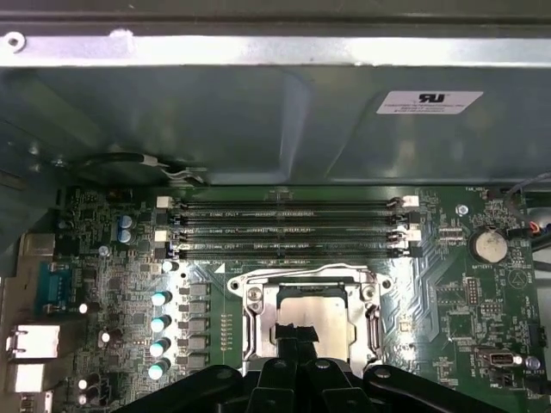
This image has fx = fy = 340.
Query: In this picture, how far from the camera is the case wall at (259, 113)?
Result: That's 5.0 inches.
Query: distance the case wall at (259, 113) and the cpu at (323, 314)
Result: It's about 5.1 inches.
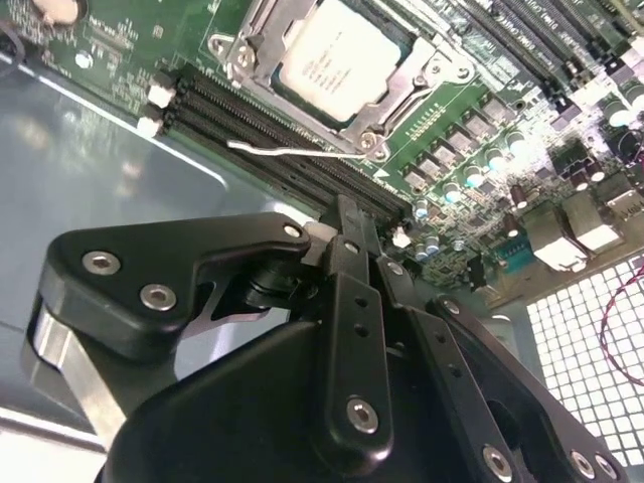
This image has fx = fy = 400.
Query: In this picture, how far from the camera is the latch lever at (293, 154)?
Result: That's 8.6 inches.
Query: distance the latch lever at (293, 154) and the cpu at (338, 54)
Result: It's about 2.5 inches.
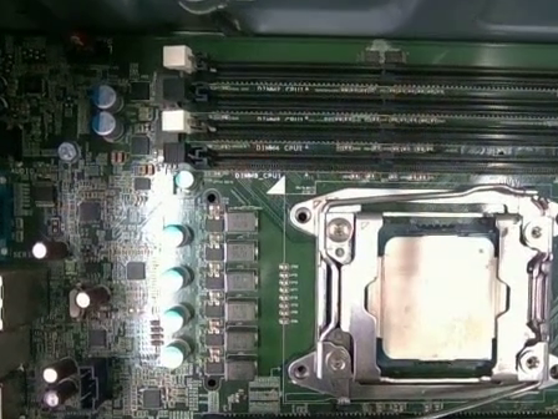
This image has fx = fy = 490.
Query: In this picture, how far from the camera is the spot at pixel (16, 272)?
Result: That's 6.3 inches.
Query: distance the green motherboard at (260, 241) and the spot at pixel (193, 373)
Result: It's about 2.1 inches.
